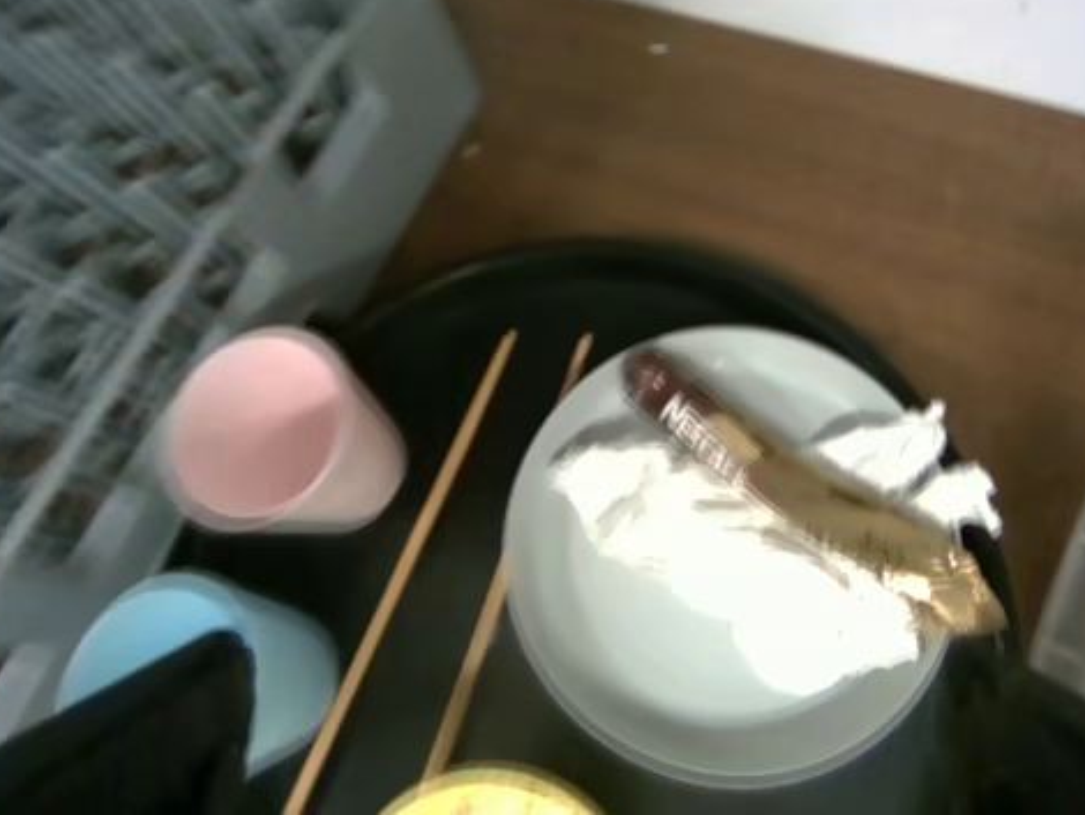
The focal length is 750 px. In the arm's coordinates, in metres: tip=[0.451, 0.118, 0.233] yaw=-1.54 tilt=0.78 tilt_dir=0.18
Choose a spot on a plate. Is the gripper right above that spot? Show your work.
Plate: at (647, 675)
Going straight down, the gripper lands at: (674, 669)
Offset right in the picture ≈ -0.011 m
Offset up in the picture ≈ -0.002 m
Picture right, in the arm's axes = (cos(yaw), sin(yaw)) = (cos(-1.54), sin(-1.54)) = (0.031, -1.000)
Picture up, in the arm's axes = (-sin(yaw), cos(yaw)) = (1.000, 0.031)
Move = offset right × picture right + offset up × picture up = -0.011 × (0.031, -1.000) + (-0.002) × (1.000, 0.031) = (-0.002, 0.011) m
Target = tip + move = (0.451, 0.118) + (-0.002, 0.011) = (0.449, 0.129) m
Distance to move = √((-0.002)² + 0.011²) = 0.011 m
Lined up (within 0.02 m)? 0.011 < 0.02, so yes
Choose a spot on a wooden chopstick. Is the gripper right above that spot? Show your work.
Wooden chopstick: at (488, 386)
Going straight down, the gripper lands at: (674, 669)
Offset right in the picture ≈ -0.087 m
Offset up in the picture ≈ 0.131 m
Picture right, in the arm's axes = (cos(yaw), sin(yaw)) = (cos(-1.54), sin(-1.54)) = (0.031, -1.000)
Picture up, in the arm's axes = (-sin(yaw), cos(yaw)) = (1.000, 0.031)
Move = offset right × picture right + offset up × picture up = -0.087 × (0.031, -1.000) + 0.131 × (1.000, 0.031) = (0.128, 0.091) m
Target = tip + move = (0.451, 0.118) + (0.128, 0.091) = (0.579, 0.209) m
Distance to move = √(0.128² + 0.091²) = 0.157 m
Lined up (within 0.02 m)? 0.157 ≥ 0.02, so no
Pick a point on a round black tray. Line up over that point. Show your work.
Round black tray: at (622, 292)
Going straight down, the gripper lands at: (674, 669)
Offset right in the picture ≈ -0.021 m
Offset up in the picture ≈ 0.178 m
Picture right, in the arm's axes = (cos(yaw), sin(yaw)) = (cos(-1.54), sin(-1.54)) = (0.031, -1.000)
Picture up, in the arm's axes = (-sin(yaw), cos(yaw)) = (1.000, 0.031)
Move = offset right × picture right + offset up × picture up = -0.021 × (0.031, -1.000) + 0.178 × (1.000, 0.031) = (0.177, 0.027) m
Target = tip + move = (0.451, 0.118) + (0.177, 0.027) = (0.628, 0.145) m
Distance to move = √(0.177² + 0.027²) = 0.179 m
Lined up already (within 0.02 m)? 0.179 ≥ 0.02, so no
